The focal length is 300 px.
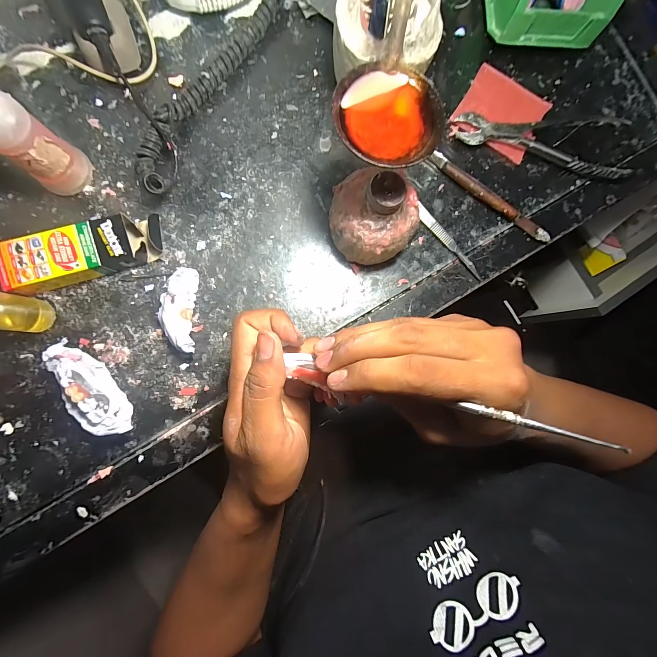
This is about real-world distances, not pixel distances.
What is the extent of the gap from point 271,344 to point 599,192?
38.4 cm

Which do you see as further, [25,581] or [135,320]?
[25,581]

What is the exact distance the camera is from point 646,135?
0.331 m

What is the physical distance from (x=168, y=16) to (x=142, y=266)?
24.5 cm

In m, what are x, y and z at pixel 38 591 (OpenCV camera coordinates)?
(-0.545, 0.495, 0.568)

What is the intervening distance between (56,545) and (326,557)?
22.6 cm

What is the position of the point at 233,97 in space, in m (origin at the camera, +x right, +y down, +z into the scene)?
(-0.091, -0.222, 0.291)

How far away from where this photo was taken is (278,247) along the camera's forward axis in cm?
28.6

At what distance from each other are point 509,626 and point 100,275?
1.295 feet

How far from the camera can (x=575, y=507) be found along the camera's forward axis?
0.227m

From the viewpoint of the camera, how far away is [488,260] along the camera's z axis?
12.08 inches

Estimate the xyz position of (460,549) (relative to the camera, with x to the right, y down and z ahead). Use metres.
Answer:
(0.100, 0.168, 0.229)

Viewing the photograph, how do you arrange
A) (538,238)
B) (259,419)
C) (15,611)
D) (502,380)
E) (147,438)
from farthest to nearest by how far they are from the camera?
(15,611)
(538,238)
(147,438)
(259,419)
(502,380)

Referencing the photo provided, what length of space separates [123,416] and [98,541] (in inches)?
26.13

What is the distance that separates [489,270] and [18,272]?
16.26 inches

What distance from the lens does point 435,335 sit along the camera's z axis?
0.521 ft

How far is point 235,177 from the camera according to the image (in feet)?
0.941

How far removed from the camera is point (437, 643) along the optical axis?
0.191 m

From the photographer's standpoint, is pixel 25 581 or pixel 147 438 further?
pixel 25 581

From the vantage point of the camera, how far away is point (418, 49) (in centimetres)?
24.0

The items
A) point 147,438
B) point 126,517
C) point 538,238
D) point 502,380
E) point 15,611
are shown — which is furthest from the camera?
point 126,517

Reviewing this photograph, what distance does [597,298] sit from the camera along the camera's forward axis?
52.7 cm

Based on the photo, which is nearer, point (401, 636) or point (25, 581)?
point (401, 636)
